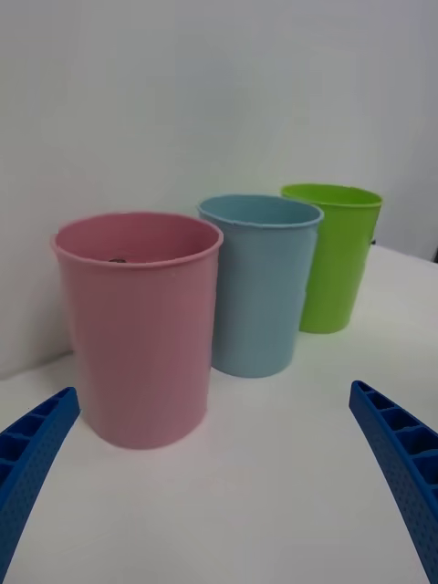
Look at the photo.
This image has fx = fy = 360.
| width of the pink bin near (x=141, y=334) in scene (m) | 0.14 |
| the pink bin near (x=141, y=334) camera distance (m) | 0.33 |
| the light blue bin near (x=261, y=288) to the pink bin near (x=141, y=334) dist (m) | 0.18 |
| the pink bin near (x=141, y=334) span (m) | 0.27 |
